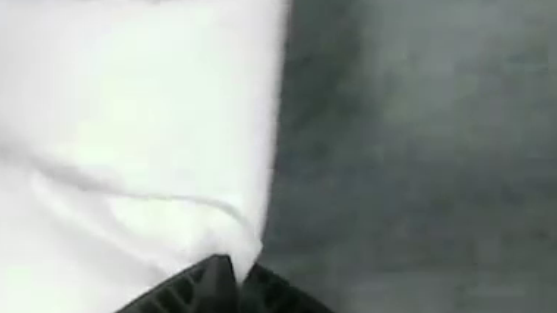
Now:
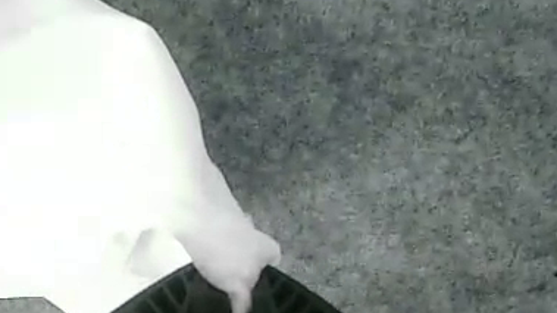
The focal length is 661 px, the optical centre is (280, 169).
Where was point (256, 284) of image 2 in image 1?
moved
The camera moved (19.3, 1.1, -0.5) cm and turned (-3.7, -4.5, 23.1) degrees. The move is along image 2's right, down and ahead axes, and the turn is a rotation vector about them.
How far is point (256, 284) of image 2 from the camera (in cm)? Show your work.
Same point in image 1: it moved, so can't triangulate
Depth: about 12.9 cm
